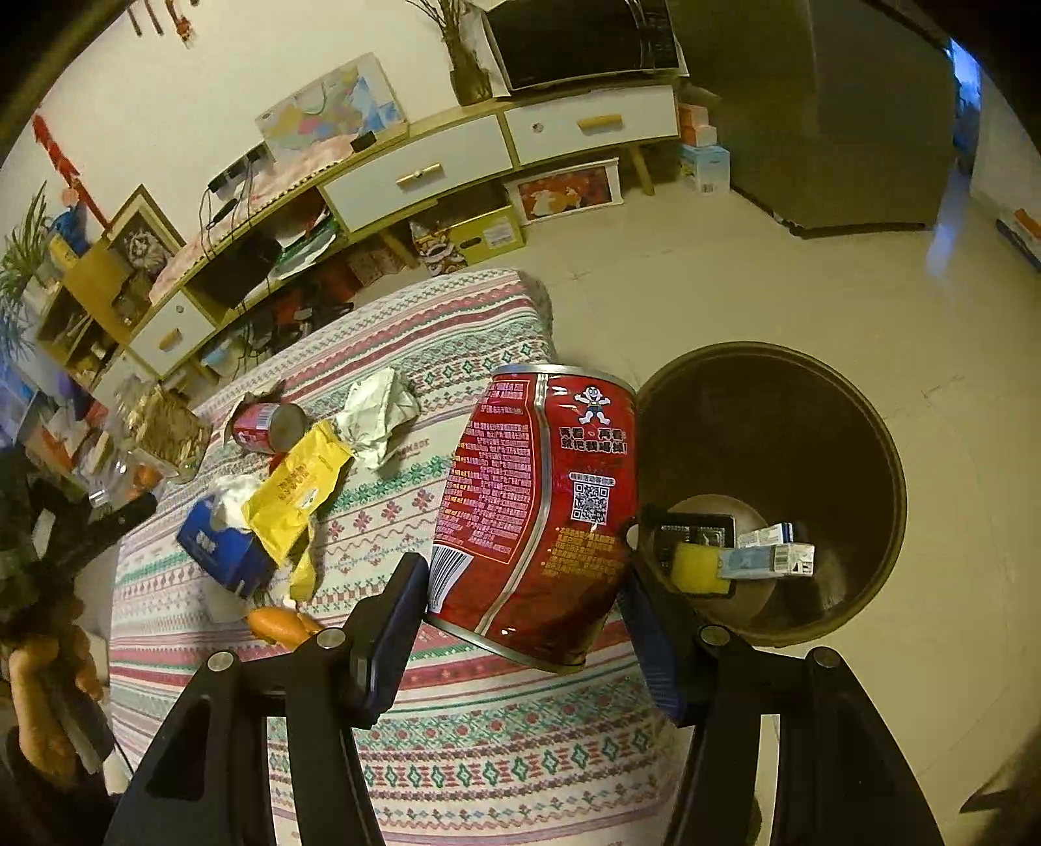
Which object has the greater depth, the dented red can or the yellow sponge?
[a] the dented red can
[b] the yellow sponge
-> b
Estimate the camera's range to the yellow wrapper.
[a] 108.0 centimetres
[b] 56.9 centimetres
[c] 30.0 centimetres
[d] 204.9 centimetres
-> c
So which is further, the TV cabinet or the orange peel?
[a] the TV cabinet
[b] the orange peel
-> a
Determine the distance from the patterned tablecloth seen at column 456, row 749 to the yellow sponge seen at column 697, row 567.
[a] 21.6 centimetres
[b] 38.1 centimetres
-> b
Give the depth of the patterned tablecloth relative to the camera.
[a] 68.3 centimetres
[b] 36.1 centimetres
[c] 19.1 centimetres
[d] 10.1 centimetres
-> c
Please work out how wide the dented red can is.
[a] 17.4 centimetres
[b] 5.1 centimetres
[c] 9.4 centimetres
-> b
